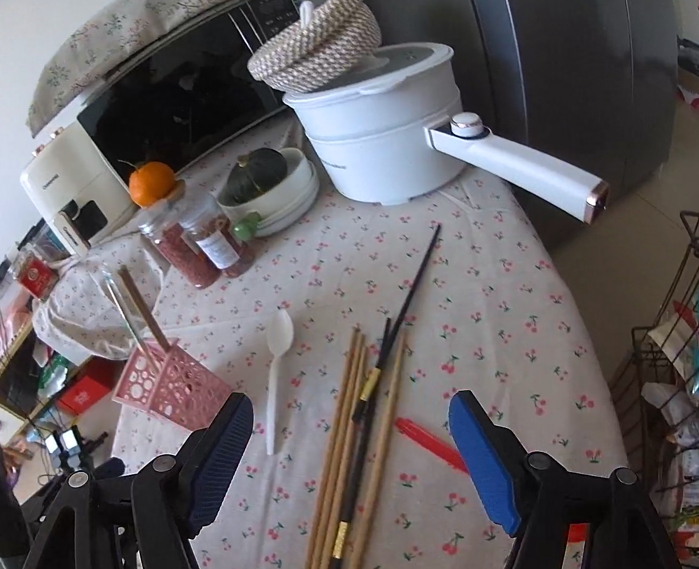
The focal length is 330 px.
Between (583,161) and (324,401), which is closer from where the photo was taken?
(324,401)

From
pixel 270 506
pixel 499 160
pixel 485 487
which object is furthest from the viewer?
pixel 499 160

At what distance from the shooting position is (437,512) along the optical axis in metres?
0.193

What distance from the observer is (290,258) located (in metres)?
0.445

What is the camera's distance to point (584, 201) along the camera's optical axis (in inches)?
8.38

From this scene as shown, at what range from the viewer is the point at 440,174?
401mm

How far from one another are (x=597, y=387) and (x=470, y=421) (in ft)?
0.660

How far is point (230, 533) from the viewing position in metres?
0.226

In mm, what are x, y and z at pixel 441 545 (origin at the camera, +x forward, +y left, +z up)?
(174, -67, -186)

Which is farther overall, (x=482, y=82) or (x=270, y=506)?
(x=482, y=82)

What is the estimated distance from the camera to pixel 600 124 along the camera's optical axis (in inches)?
17.65

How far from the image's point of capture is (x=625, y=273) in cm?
55.0

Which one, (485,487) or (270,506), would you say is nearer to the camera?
(485,487)

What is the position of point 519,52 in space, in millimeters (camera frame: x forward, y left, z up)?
(319, -227, 321)

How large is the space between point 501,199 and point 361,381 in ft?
0.936

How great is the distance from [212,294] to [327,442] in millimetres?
296

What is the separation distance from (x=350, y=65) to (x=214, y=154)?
1.284 feet

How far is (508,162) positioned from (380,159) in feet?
0.521

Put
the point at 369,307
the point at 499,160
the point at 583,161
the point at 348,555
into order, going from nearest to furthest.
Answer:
the point at 348,555 < the point at 499,160 < the point at 369,307 < the point at 583,161

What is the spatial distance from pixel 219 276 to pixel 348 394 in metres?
0.303

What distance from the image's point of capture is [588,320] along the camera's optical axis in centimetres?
53.3

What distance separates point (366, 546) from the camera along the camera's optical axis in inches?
7.52

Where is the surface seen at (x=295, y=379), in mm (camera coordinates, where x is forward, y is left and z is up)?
(320, 55, -96)
